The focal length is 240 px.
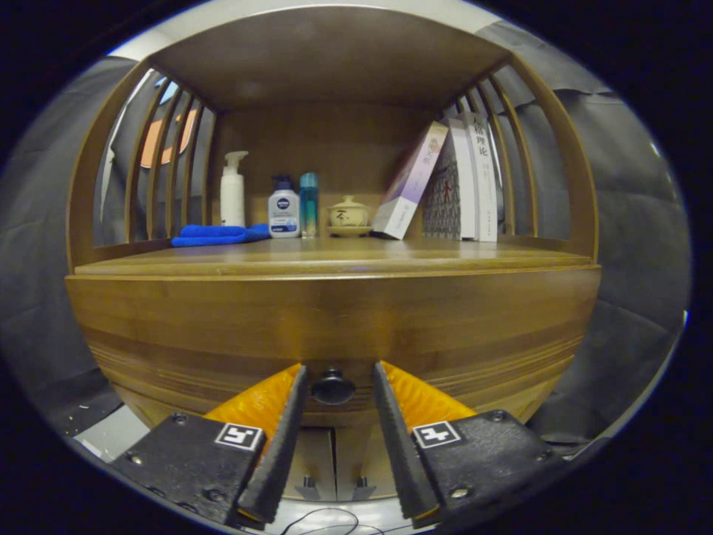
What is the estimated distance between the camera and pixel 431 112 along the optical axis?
428mm

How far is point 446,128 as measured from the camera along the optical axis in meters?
0.301

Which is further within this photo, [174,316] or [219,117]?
[219,117]

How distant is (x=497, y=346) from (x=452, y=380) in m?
0.041

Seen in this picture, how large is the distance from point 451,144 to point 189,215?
0.483m

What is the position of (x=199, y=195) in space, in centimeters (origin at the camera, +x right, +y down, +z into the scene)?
(-32.1, -17.5, 39.5)

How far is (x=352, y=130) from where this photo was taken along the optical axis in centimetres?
42.9

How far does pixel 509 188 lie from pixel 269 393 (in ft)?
1.278

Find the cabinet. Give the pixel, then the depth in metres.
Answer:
[331, 320], 0.121 metres

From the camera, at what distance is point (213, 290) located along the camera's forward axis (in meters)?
0.112

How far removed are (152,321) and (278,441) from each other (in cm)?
12.3

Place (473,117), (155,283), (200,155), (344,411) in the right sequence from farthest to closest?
(200,155) > (473,117) > (344,411) > (155,283)

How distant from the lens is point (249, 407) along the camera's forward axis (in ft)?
0.257

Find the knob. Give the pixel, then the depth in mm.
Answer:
(333, 387), 114 mm

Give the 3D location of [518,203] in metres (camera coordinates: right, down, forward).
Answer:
(0.239, -0.106, 0.279)

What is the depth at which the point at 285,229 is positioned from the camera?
431 mm

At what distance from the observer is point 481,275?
0.411 feet

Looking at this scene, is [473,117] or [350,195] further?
[350,195]

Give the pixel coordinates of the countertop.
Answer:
(331, 260)

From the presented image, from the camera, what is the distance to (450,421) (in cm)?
6.3
